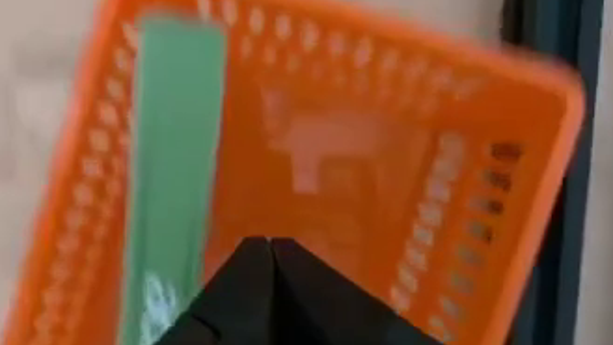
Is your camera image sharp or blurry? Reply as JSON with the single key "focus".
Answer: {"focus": "blurry"}
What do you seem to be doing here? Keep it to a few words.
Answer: Possibly placing or picking an item in a container
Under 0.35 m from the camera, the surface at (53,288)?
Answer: yes
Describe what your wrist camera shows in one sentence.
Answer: A blurry view looks down into an orange plastic basket with holes in its sides and a long, flat green object along its left side, with the dark gripper at the bottom edge.
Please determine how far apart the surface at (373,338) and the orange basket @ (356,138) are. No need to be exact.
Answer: around 0.13 m
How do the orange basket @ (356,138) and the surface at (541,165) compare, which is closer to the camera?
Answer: the surface at (541,165)
